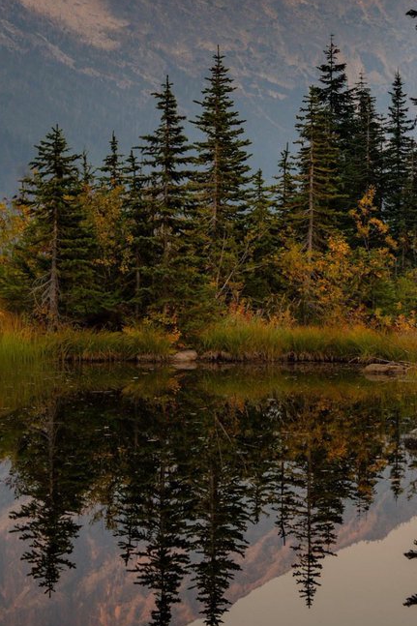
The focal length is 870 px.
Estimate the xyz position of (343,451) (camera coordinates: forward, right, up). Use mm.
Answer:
(11277, 1740, -1767)

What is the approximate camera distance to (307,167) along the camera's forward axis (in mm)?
32532

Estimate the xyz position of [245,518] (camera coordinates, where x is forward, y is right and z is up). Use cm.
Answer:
(806, 34, -185)

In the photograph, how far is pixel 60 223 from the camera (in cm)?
2453

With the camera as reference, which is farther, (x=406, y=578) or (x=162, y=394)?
(x=162, y=394)

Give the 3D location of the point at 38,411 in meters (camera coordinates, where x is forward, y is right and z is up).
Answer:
(14.60, -2.78, -1.60)

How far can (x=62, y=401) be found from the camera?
15958 millimetres

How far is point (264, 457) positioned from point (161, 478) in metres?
1.66

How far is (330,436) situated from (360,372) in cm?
953

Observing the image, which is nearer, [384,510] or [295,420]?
[384,510]

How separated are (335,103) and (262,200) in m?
29.1

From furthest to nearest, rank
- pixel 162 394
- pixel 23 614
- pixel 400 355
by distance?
pixel 400 355 → pixel 162 394 → pixel 23 614

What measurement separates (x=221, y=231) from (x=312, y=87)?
30.6ft

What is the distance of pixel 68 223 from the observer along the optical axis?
2452 cm

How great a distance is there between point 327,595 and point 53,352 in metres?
17.0

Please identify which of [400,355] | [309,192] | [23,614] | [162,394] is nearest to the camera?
[23,614]

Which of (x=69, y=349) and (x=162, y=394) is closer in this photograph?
(x=162, y=394)

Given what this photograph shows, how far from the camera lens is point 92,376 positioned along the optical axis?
20.3m

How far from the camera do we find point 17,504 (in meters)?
8.77

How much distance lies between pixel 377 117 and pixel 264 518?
5276 cm

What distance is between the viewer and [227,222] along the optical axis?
98.9ft

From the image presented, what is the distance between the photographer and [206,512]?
8.26m

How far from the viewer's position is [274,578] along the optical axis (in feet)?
21.8
